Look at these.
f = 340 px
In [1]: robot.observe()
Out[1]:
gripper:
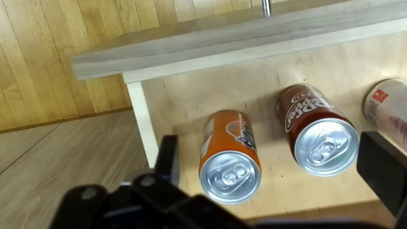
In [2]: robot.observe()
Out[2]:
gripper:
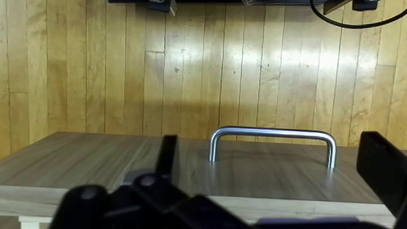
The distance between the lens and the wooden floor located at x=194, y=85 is 99.2 centimeters.
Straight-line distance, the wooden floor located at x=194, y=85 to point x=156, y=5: 65.7 centimeters.
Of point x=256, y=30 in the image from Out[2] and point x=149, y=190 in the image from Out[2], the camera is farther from point x=256, y=30 in the image from Out[2].
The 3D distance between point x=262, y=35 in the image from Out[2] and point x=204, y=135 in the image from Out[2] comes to 34.3 centimeters.
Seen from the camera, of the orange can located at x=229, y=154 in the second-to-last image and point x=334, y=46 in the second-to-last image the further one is point x=334, y=46 in the second-to-last image.
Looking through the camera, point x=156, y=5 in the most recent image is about 33.6 centimeters away.
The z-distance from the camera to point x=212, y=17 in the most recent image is 96.7 centimeters.
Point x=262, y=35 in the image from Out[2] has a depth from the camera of 97.4 centimeters.
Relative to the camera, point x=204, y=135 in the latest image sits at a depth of 101.2 centimeters.
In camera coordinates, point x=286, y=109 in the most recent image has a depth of 100.2 centimeters.
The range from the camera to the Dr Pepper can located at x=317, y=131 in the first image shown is 27.9 centimeters.
